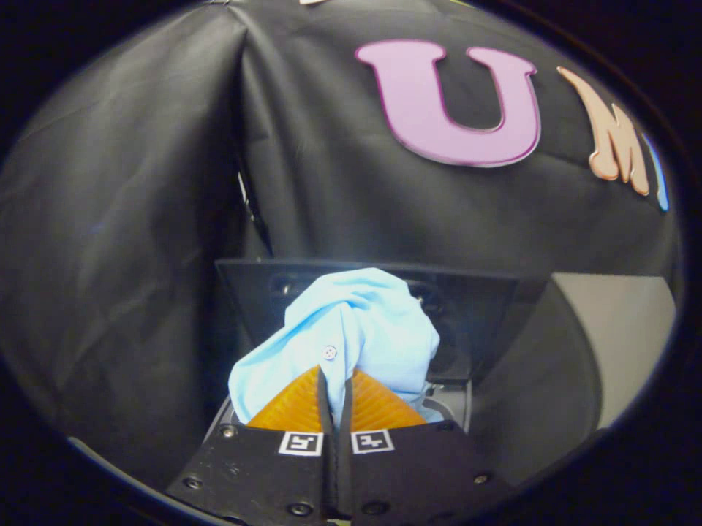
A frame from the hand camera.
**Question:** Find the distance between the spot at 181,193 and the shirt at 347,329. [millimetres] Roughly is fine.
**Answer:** 315 millimetres

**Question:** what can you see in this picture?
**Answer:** a light blue cloth with a button, orange gripper fingers with black and white markers, a dark panel, black sheeting and some colorful letters.

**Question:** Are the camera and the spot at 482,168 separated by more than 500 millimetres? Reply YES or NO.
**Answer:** NO

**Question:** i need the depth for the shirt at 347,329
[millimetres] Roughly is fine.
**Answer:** 134 millimetres

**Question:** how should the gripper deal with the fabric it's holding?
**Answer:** keep a gentle but steady pinch on it and lift slowly so it doesn't snag or pull on the button.

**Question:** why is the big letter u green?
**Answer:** it's not green, it's light purple

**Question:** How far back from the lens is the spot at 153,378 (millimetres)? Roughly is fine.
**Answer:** 217 millimetres

